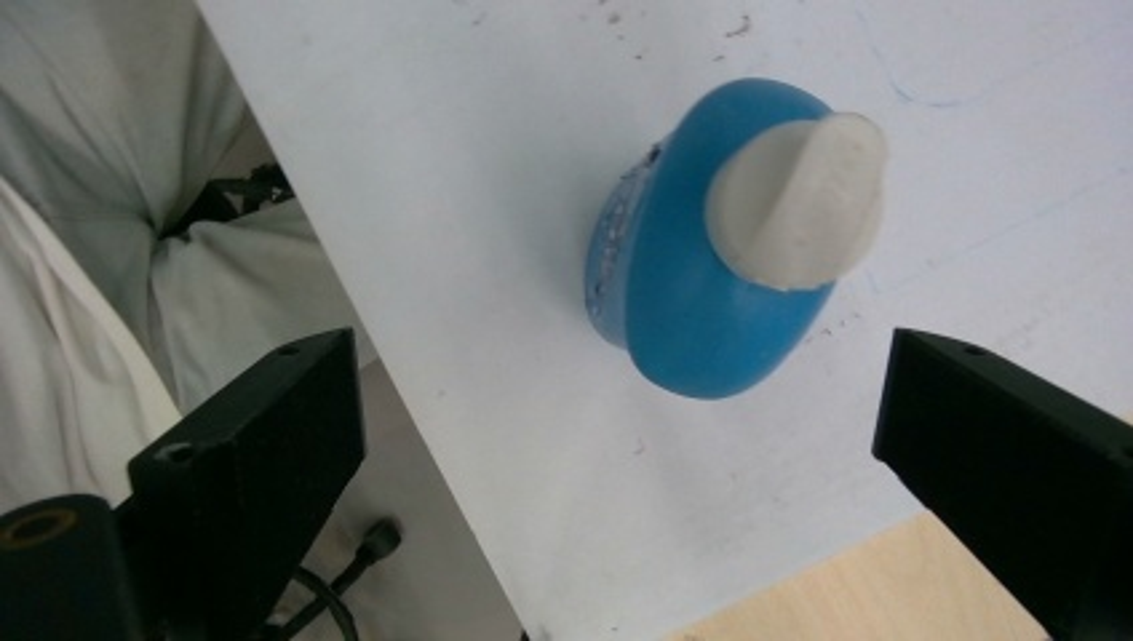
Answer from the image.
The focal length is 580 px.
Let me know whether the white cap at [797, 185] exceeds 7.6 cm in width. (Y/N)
N
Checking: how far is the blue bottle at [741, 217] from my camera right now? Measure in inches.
4.5 in
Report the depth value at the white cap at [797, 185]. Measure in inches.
4.2 in
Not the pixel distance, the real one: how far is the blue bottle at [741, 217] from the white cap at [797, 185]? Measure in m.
0.012 m
